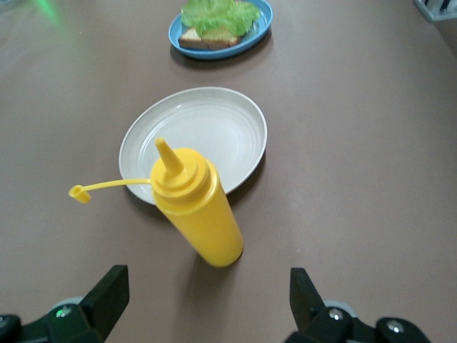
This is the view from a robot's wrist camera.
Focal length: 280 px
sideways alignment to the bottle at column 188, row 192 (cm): 1.6 left
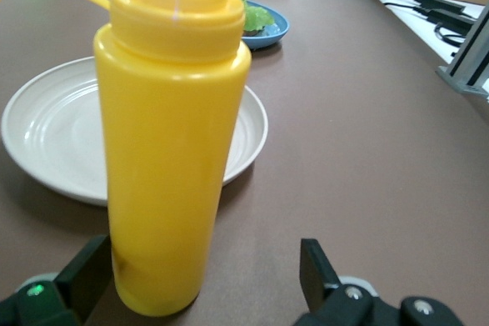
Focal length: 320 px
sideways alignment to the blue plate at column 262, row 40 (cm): 5.7 right
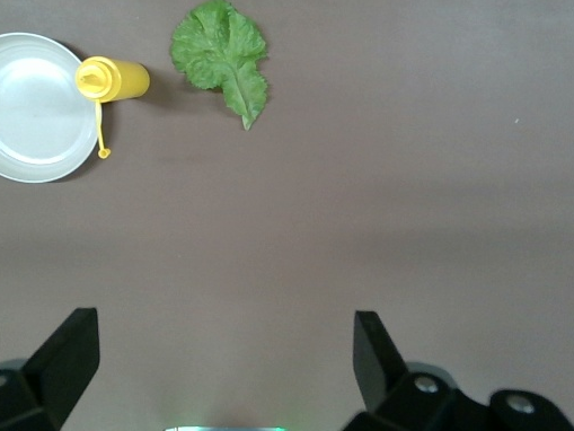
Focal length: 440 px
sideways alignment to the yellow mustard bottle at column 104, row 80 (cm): 14.6 left
